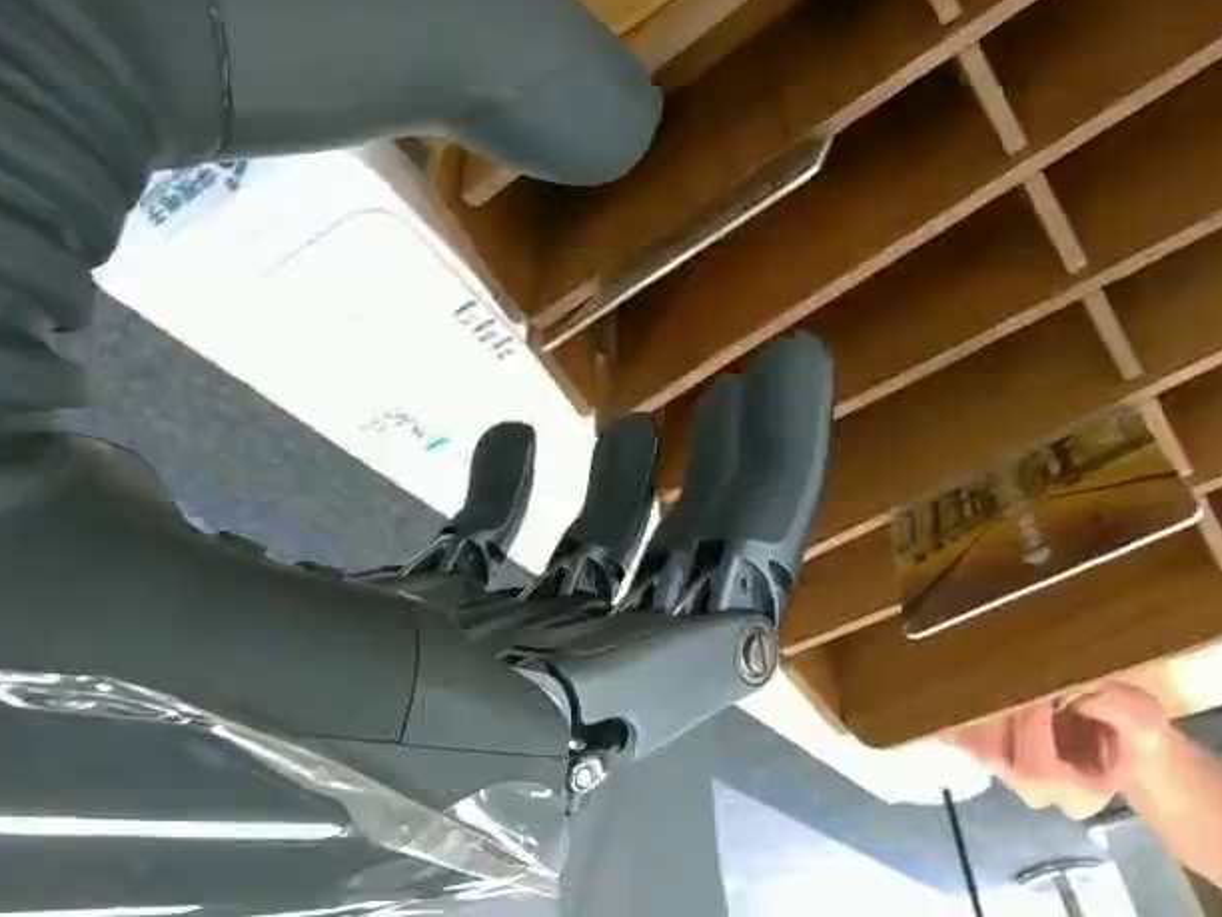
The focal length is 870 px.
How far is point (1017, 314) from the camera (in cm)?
16.5
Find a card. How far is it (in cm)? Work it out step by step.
Position in the image: (1075, 502)
Edges: (899, 576), (1167, 462)
Apparent size = √((1167 - 899)² + (576 - 462)²) = 291 px
Actual size ≈ 5.2 cm
Distance from the camera = focal length · actual size / apparent size = 870 · 5.2 / 291 = 15.5 cm
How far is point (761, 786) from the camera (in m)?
2.602
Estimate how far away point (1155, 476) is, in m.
0.151
